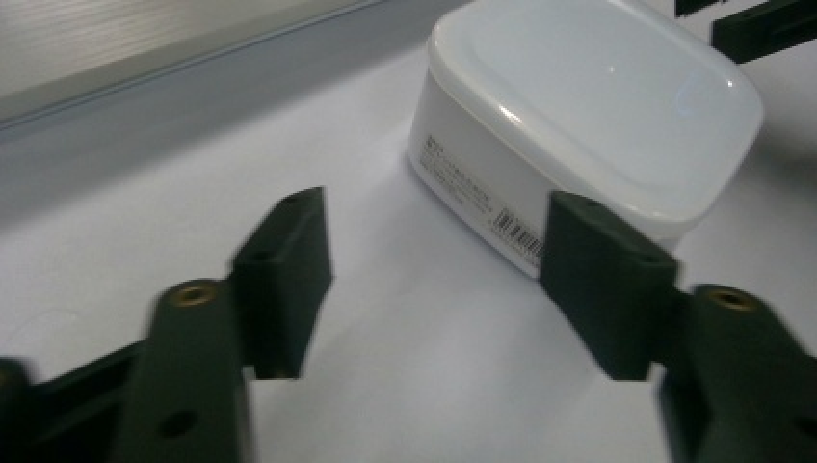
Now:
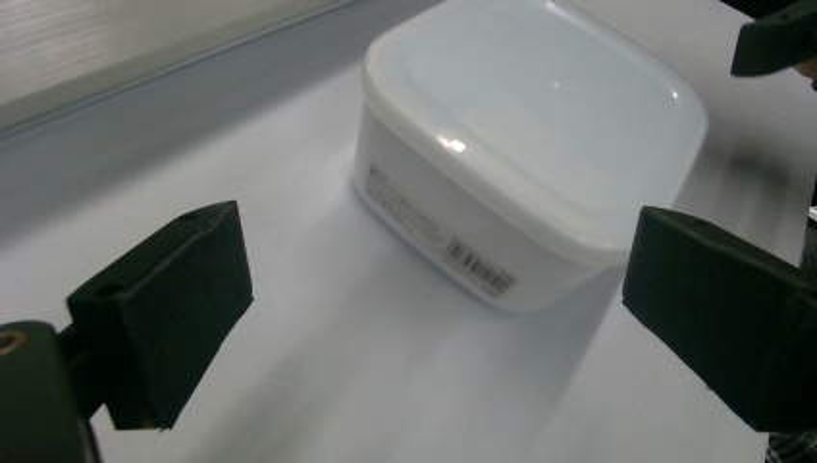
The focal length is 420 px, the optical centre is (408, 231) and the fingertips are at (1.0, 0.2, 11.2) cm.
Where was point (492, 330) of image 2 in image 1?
[529, 301]
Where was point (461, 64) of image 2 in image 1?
[522, 46]
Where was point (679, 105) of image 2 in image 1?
[734, 94]
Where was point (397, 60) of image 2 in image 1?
[462, 38]
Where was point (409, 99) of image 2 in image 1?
[473, 72]
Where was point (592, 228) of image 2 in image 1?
[644, 200]
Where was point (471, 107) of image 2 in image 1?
[530, 83]
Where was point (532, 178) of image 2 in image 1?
[589, 150]
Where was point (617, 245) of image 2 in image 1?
[667, 217]
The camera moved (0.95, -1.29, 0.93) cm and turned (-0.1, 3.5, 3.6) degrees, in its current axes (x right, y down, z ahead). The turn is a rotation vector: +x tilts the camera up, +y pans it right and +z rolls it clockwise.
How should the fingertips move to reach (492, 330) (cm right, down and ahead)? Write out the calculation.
In image 1: (529, 301)
Lens distortion: small
Without the rotation = (529, 301) rotated by (0.1, -3.5, -3.6) degrees = (506, 292)
Parallax in y = 292 − 330 = -38 px
Pixels from centre = 292 − 231 = 61 px
Depth = (focal length × move down − pixels from centre × move ahead) / parallax = (420 × (-1.29) − 61 × 0.93) / (-38) = (-541.8 − 56.73) / (-38) = -598.53 / (-38) = 15.8 cm
Right of the camera = (x − centre x) × depth / focal length = (492 − 408) × 15.8 / 420 = 3.2 cm
Down from the camera = (y − centre y) × depth / focal length = (330 − 231) × 15.8 / 420 = 3.7 cm
Offset = (right, down, depth) − fingertips = (3.2, 3.7, 15.8) − (1.0, 0.2, 11.2) = (2.2, 3.5, 4.6) cm
Between the fingers? no
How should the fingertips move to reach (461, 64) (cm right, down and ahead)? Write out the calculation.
In image 1: (522, 46)
Lens distortion: small
Without the rotation = (522, 46) rotated by (0.1, -3.5, -3.6) degrees = (483, 42)
Parallax in x = 483 − 461 = 22 px
Pixels from centre = 483 − 408 = 75 px
Depth = (focal length × move right − pixels from centre × move ahead) / parallax = (420 × 0.95 − 75 × 0.93) / 22 = (399 − 69.75) / 22 = 329.25 / 22 = 15.0 cm
Right of the camera = (x − centre x) × depth / focal length = (461 − 408) × 15.0 / 420 = 1.9 cm
Down from the camera = (y − centre y) × depth / focal length = (64 − 231) × 15.0 / 420 = -6.0 cm
Offset = (right, down, depth) − fingertips = (1.9, -6.0, 15.0) − (1.0, 0.2, 11.2) = (0.9, -6.2, 3.8) cm
Between the fingers? no
